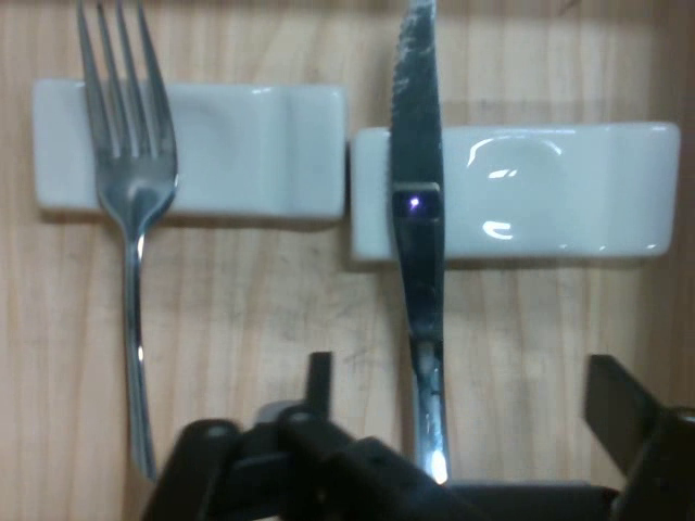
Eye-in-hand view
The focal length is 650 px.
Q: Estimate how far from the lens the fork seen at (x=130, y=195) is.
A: 235 millimeters
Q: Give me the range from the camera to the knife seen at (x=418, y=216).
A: 229 millimeters
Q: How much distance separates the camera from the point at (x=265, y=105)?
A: 230 millimeters
